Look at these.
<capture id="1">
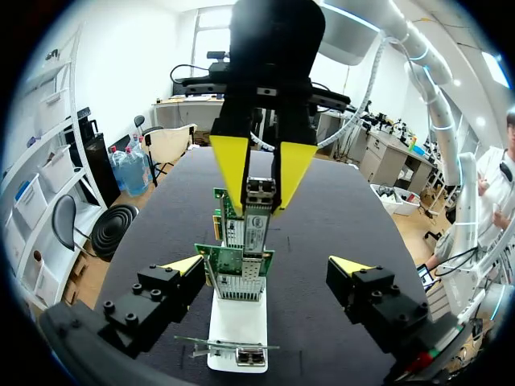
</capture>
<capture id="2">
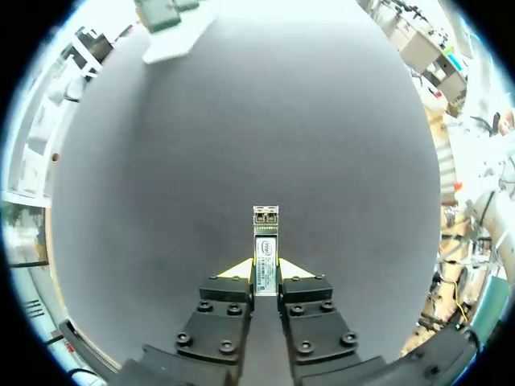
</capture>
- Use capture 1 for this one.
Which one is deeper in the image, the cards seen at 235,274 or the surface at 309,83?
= cards seen at 235,274
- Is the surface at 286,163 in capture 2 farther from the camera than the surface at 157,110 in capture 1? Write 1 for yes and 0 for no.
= 0
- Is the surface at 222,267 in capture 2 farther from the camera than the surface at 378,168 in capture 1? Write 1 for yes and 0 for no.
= 0
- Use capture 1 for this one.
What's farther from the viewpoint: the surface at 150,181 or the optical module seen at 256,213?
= surface at 150,181
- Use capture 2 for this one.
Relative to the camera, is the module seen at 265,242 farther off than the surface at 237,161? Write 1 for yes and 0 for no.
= 0
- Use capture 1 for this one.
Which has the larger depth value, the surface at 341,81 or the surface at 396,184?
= surface at 341,81
